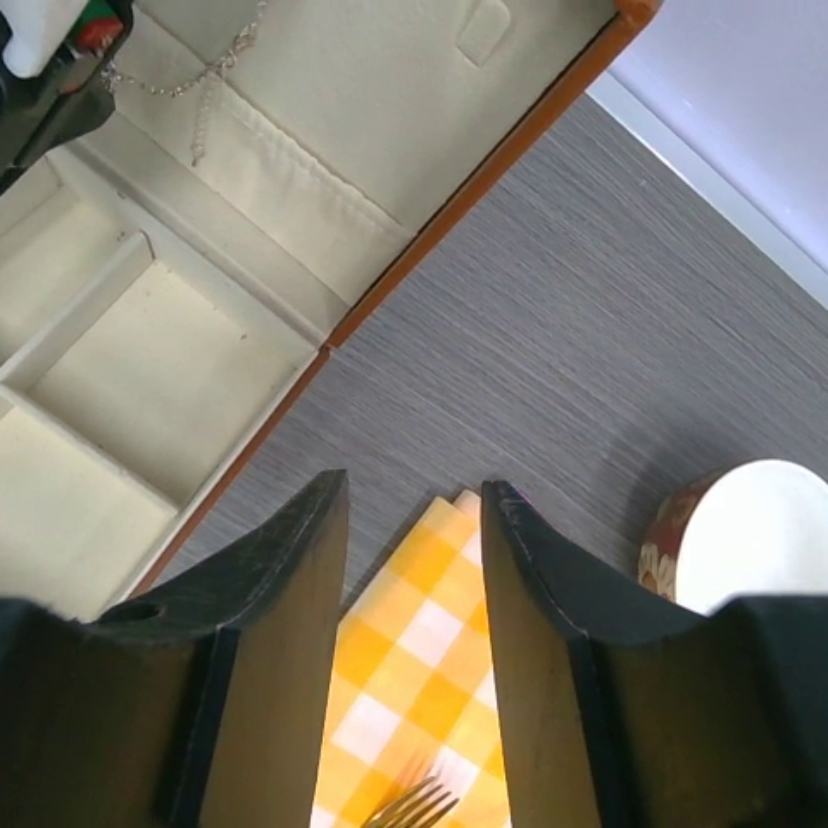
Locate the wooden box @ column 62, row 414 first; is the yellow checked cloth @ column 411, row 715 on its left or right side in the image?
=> Right.
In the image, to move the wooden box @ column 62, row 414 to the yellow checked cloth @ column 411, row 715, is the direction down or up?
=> Down.
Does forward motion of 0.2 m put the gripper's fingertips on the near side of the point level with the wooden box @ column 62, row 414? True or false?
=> False.
